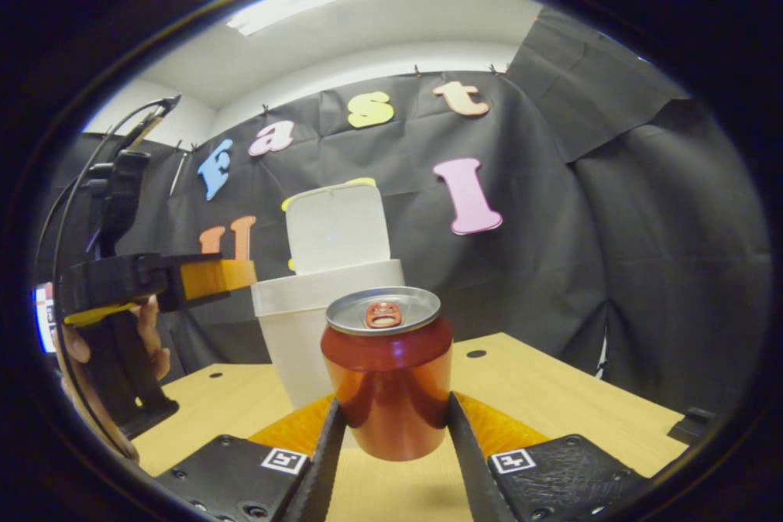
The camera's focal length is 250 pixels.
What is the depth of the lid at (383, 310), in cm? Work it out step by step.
True size ~ 5.2 cm
Edge pixels: (327, 316), (440, 305)
Size in the image = sqrt((440 - 327)**2 + (316 - 305)**2) = 114 px
Distance = focal length * true size / size in the image = 250 * 5.2 / 114 = 11.4 cm
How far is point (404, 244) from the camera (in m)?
0.758
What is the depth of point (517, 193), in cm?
71.4
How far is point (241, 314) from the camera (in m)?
0.786
